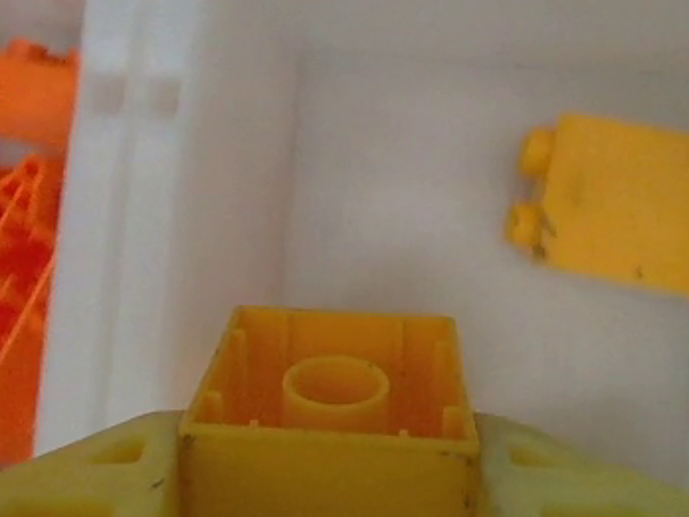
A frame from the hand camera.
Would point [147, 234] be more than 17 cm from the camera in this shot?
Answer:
No.
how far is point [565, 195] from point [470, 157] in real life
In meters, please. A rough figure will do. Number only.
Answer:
0.04
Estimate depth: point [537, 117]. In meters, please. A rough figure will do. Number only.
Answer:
0.19
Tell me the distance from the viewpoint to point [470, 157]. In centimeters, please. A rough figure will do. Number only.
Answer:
19
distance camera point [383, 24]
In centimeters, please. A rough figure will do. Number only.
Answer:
16
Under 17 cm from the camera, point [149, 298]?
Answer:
Yes.
